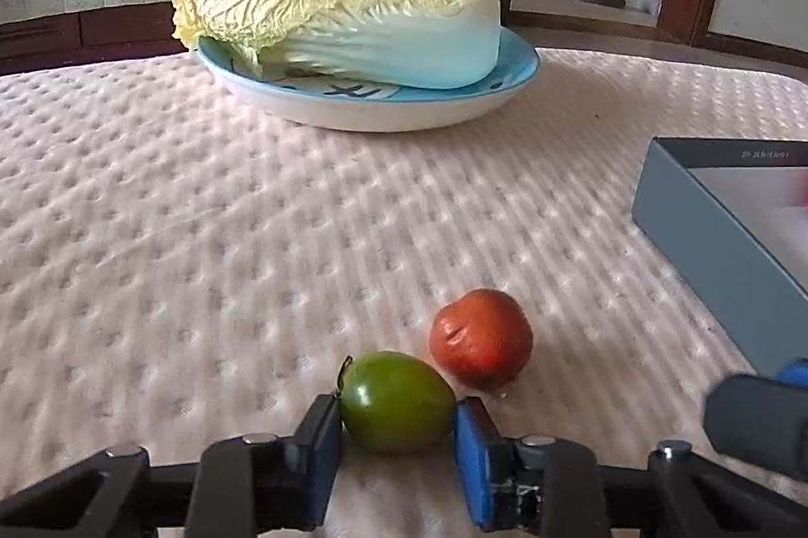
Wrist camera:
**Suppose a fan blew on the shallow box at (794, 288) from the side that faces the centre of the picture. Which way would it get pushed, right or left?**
right

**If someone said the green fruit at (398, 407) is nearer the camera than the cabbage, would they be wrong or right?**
right

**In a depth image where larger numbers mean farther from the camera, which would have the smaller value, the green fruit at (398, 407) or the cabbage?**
the green fruit

